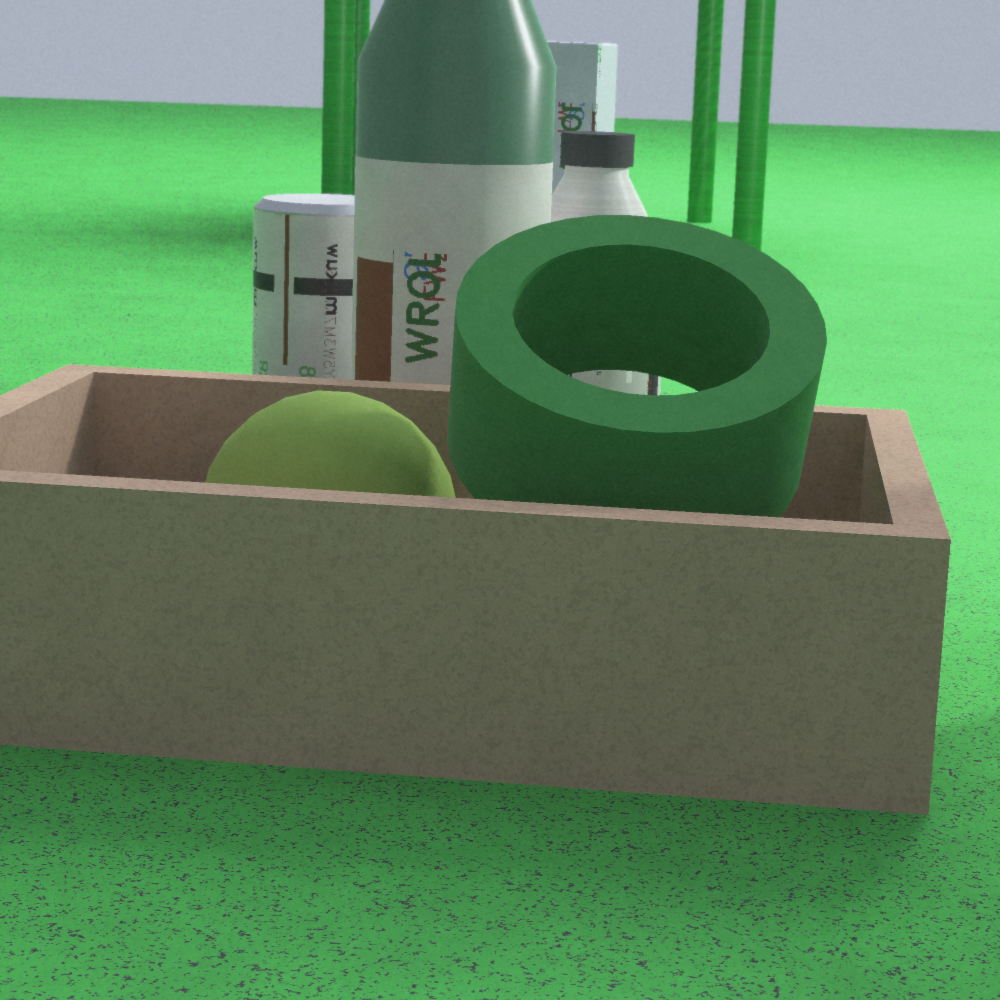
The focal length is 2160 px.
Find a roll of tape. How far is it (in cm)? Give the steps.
Position in the image: (643, 323)
Edge pixels: (452, 351), (820, 373)
Span in pixels = √((820 - 452)² + (373 - 351)²) = 369 px
Actual span ≈ 10.6 cm
Distance from the camera = focal length · actual span / span in pixels = 2160 · 10.6 / 369 = 62.0 cm
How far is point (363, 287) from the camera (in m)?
0.825
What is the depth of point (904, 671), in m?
0.565
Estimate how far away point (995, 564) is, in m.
0.852
